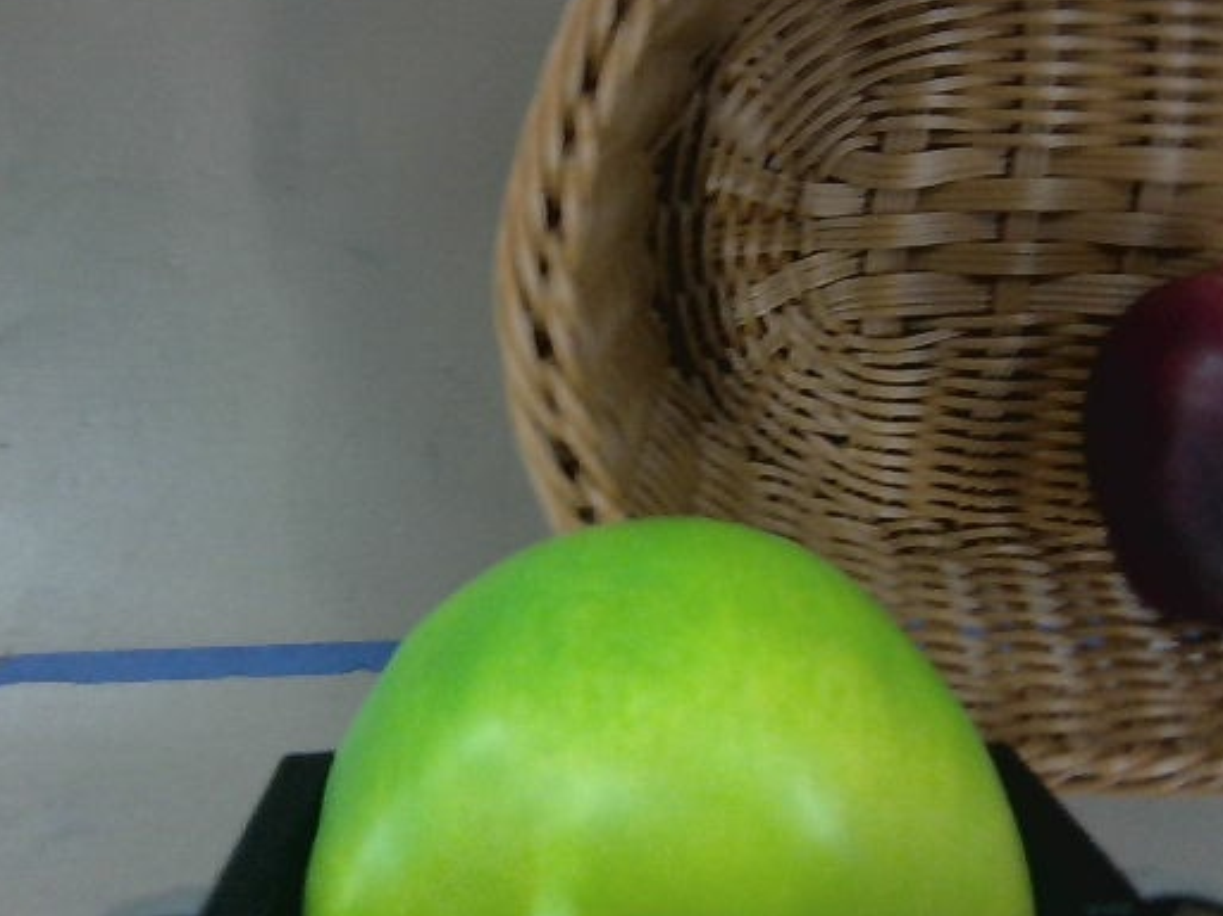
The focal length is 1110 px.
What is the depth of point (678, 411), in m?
0.29
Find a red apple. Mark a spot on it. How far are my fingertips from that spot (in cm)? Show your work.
Where the fingertips would meet: pixel (639, 783), depth ≈ 16.0 cm
Red apple: pixel (1202, 390), depth ≈ 24.8 cm
Ahead = object depth - fingertip depth = 24.8 - 16.0 = 8.8 cm
Right of the fingertips ≈ 13.3 cm
Down from the fingertips ≈ -5.6 cm
Distance = √(ahead² + right² + down²) = √(8.8² + 13.3² + (-5.6)²) = 16.9 cm
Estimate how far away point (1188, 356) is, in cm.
25.2
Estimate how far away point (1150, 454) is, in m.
0.26
